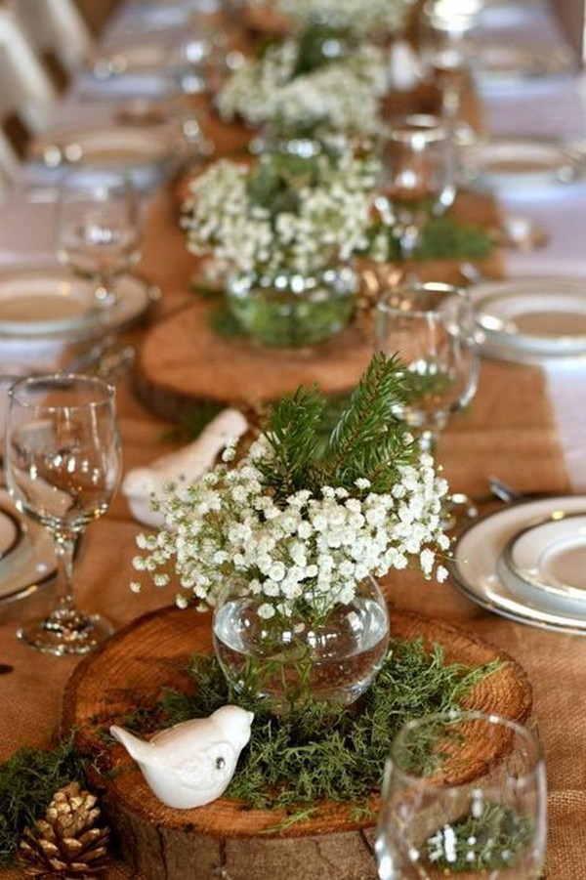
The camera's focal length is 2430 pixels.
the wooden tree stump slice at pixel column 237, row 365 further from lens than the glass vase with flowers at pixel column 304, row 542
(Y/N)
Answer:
Y
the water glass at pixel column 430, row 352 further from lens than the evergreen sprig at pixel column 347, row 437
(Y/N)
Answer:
Y
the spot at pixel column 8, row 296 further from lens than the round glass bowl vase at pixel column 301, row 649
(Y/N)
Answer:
Y
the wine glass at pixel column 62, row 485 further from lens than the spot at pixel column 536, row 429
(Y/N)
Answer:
N
